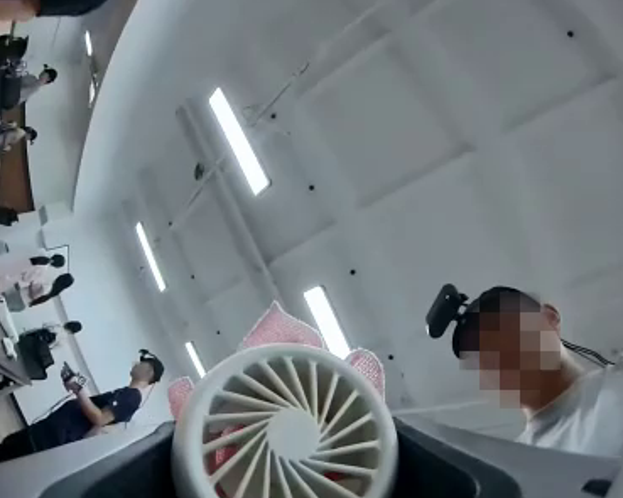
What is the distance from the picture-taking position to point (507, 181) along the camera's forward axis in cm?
205.9

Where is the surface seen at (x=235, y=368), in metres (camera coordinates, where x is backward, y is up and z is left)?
(-0.088, -0.046, 0.029)

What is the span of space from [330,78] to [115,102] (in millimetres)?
2769

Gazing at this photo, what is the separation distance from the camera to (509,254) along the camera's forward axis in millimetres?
2100

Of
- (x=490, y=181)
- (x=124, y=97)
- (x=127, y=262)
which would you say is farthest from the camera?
(x=127, y=262)

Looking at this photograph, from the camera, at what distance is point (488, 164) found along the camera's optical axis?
2.128 meters

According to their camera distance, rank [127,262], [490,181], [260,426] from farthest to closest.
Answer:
[127,262] > [490,181] > [260,426]

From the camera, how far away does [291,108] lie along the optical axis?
2.978 m

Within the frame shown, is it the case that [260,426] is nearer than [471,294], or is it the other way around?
[260,426]

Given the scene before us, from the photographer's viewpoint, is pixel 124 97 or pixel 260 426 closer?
pixel 260 426

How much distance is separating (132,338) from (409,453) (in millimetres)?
5113

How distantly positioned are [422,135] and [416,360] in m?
2.307

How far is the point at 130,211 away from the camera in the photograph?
4.419 metres

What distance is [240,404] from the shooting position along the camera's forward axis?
0.083 metres

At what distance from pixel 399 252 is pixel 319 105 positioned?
1.857 metres

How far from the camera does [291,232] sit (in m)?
3.209

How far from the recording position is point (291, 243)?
127.14 inches

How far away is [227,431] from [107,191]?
5594 mm

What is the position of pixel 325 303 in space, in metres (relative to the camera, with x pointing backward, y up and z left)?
(-2.118, -0.453, -0.118)

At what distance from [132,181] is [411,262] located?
16.067 feet

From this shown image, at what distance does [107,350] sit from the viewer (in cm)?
330.3

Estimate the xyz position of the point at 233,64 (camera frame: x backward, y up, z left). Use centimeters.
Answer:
(-311.5, 255.4, 97.3)

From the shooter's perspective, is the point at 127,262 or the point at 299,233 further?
the point at 127,262
